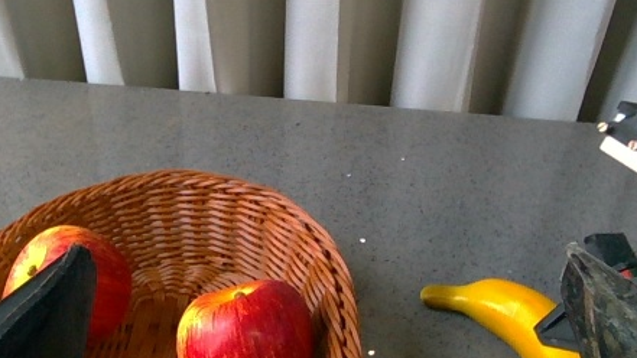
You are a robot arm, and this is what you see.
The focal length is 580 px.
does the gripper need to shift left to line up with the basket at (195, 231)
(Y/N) Y
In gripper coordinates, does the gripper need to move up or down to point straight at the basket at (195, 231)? Down
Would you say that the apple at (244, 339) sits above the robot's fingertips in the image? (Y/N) N
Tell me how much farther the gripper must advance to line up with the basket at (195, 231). 0.266 metres
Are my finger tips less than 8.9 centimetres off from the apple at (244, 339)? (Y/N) N
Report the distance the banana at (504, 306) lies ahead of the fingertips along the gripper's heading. 0.200 metres
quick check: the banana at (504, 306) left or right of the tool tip Right
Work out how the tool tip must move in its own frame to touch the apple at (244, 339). Left 0.021 metres, down 0.155 metres and forward 0.119 metres
